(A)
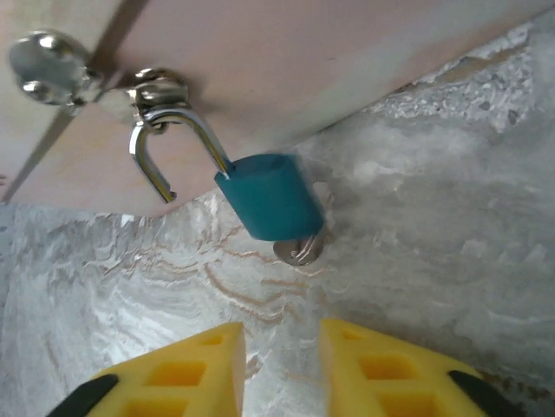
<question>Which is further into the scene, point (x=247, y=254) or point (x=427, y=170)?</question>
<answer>point (x=247, y=254)</answer>
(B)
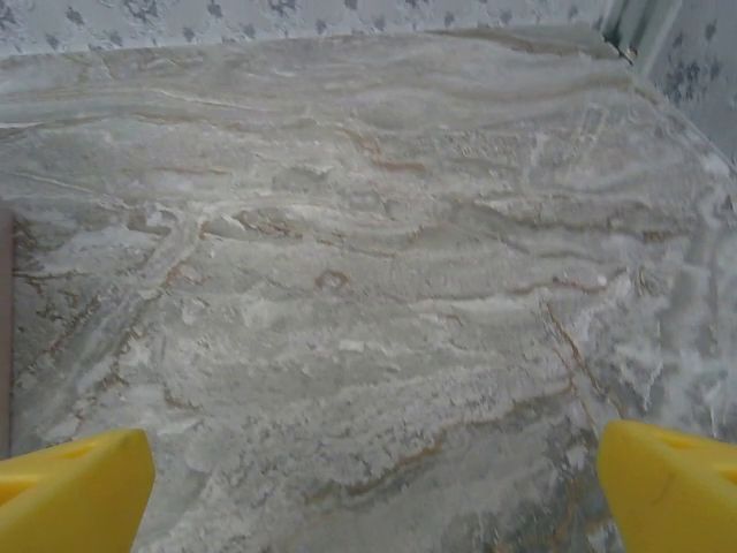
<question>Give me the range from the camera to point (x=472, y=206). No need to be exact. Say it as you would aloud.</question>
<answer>twenty-four centimetres</answer>
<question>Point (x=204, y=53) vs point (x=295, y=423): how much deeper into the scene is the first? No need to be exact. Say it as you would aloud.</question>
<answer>nineteen centimetres</answer>
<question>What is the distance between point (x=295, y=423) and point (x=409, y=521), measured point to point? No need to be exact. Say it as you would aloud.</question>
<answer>five centimetres</answer>
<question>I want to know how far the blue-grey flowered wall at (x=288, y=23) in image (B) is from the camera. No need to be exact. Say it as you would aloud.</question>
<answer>thirty-nine centimetres</answer>
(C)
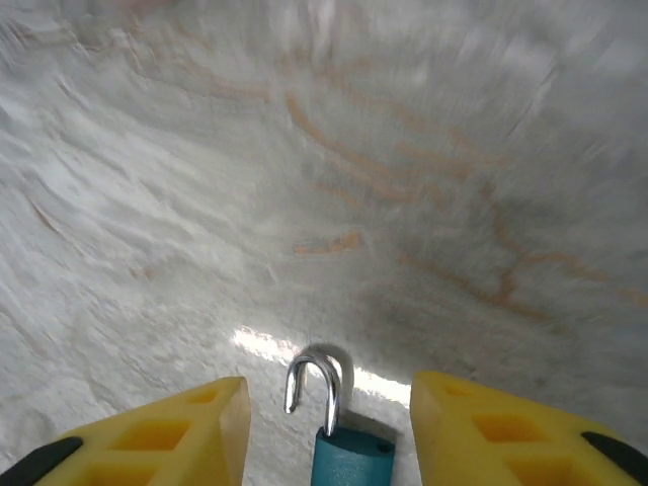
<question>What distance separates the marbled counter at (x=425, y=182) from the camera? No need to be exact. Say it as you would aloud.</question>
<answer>eleven centimetres</answer>
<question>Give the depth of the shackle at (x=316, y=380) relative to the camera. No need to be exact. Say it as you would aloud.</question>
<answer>thirteen centimetres</answer>
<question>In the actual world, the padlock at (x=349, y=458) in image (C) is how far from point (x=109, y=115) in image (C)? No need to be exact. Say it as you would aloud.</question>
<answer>fifteen centimetres</answer>
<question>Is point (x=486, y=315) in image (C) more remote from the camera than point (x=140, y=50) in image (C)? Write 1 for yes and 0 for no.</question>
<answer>0</answer>
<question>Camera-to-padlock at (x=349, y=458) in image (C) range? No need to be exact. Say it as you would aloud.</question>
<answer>twelve centimetres</answer>
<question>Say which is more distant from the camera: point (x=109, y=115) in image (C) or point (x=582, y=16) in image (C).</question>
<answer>point (x=109, y=115) in image (C)</answer>
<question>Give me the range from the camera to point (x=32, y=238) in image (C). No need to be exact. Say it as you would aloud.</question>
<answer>eighteen centimetres</answer>
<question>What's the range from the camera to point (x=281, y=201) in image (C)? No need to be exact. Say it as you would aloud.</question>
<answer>thirteen centimetres</answer>
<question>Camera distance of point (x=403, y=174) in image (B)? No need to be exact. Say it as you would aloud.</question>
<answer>twenty-six centimetres</answer>
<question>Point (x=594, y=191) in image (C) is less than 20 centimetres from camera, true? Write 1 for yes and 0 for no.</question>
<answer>1</answer>
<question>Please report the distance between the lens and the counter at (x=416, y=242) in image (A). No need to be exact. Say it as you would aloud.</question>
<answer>nine centimetres</answer>
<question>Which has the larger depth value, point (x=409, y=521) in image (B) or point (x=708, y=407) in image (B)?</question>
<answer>point (x=708, y=407) in image (B)</answer>
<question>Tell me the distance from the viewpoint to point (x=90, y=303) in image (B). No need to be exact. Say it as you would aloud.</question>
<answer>twenty centimetres</answer>
